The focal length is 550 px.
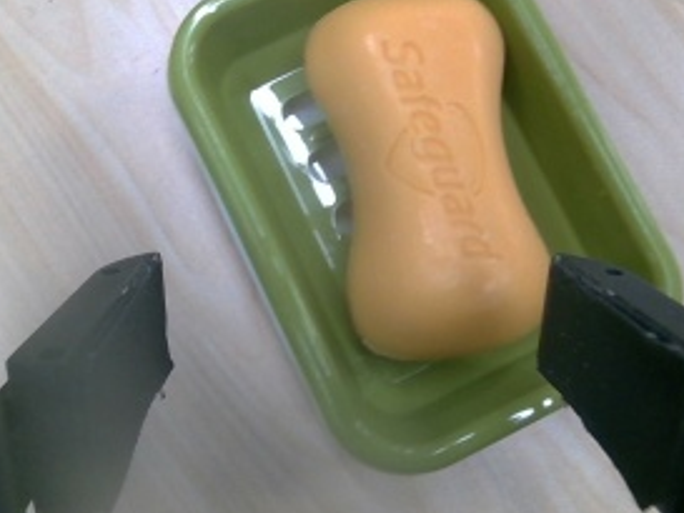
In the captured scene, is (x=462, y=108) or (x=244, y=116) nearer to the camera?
(x=462, y=108)

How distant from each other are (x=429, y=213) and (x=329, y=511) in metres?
0.09

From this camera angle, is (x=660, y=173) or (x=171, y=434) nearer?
(x=171, y=434)

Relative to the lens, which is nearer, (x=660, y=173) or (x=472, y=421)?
(x=472, y=421)

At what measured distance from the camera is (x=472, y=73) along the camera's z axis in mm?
130

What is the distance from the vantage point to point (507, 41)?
0.14 m

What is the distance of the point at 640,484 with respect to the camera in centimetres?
7.7

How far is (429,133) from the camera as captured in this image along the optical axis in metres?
0.13

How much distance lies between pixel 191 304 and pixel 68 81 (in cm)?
8.0

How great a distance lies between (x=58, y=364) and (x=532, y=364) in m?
0.12

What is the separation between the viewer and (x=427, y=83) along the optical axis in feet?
0.42

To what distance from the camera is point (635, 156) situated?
176 mm

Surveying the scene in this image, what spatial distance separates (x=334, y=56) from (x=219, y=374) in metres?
0.09

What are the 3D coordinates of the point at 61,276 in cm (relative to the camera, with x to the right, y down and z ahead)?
(-8.4, 0.6, 15.7)

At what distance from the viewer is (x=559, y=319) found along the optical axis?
0.09 metres

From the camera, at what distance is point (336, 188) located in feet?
0.53

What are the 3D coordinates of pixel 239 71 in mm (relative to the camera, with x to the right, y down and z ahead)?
(-30, -53, 154)
